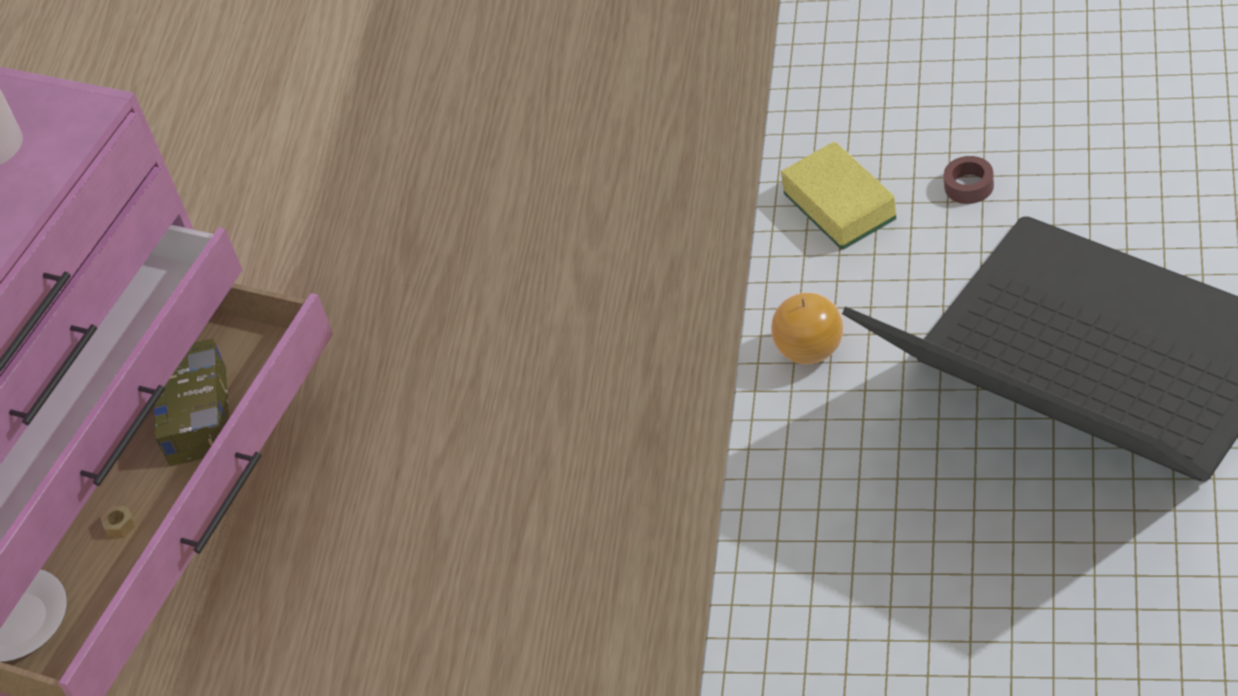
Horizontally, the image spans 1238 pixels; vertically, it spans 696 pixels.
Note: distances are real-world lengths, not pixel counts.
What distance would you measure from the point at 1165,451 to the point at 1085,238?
0.387 meters

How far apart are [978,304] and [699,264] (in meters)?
1.265

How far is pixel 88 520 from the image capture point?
10.263ft

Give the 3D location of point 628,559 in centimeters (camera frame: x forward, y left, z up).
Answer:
(308.7, -1.2, -28.5)

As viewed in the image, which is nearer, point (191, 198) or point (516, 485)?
point (516, 485)

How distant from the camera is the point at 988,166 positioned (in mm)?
2286

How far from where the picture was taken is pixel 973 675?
192.8cm

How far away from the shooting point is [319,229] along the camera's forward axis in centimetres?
360.3

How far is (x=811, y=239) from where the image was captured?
228.7 cm

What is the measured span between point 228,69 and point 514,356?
2.909 ft

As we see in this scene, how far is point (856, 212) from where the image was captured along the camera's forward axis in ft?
7.398

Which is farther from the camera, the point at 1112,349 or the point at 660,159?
the point at 660,159

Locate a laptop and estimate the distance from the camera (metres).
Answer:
[1094,345], 2.124 metres

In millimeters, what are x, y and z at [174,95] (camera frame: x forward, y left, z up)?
(3875, 753, 429)

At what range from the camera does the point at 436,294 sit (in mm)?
3469

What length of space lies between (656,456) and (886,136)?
93.7 centimetres

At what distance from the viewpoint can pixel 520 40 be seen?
382.3 centimetres

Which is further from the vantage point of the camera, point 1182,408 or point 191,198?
point 191,198
